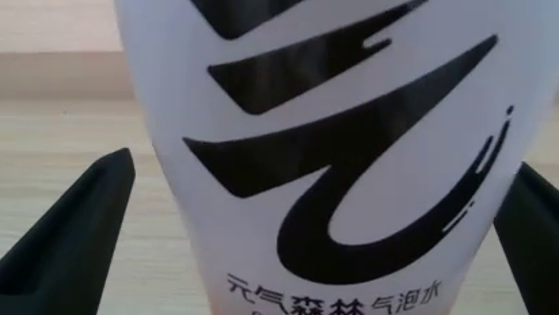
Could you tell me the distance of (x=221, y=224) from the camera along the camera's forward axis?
2.66 inches

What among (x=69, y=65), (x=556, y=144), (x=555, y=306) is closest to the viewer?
(x=555, y=306)

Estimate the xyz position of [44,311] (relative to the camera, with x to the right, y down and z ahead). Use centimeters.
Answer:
(-3.9, 2.5, 7.1)

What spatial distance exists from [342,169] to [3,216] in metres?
0.270

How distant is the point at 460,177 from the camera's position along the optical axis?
0.211 ft

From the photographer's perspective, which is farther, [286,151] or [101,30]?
[101,30]

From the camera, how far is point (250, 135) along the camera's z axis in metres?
0.059

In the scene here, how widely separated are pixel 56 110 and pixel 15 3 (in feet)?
0.664

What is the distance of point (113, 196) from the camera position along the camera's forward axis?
10.4cm

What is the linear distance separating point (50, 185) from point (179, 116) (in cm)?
26.6

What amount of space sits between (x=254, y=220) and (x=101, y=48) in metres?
0.508

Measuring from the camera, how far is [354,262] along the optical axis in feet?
0.218

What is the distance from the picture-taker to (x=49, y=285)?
7.5 cm

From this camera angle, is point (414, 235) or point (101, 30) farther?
point (101, 30)

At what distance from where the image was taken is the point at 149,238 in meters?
0.241

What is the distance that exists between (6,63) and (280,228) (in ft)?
1.775

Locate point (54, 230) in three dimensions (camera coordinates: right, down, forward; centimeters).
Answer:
(-4.5, 1.5, 8.8)

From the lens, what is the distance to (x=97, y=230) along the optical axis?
0.093m

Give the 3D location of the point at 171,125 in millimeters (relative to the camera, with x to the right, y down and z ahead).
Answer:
(-15, -4, 64)

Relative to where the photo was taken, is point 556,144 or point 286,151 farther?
point 556,144

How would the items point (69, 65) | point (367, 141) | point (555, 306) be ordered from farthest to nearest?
point (69, 65), point (555, 306), point (367, 141)

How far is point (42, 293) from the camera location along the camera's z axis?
7.4 cm

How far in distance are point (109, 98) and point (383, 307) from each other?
1.241 feet
